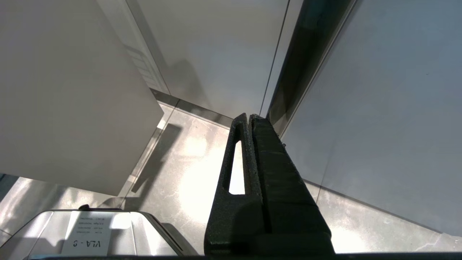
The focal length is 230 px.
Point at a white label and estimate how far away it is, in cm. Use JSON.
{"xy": [88, 231], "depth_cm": 52.6}
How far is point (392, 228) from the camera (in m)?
0.799
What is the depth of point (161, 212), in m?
0.801
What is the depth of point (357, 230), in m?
0.804
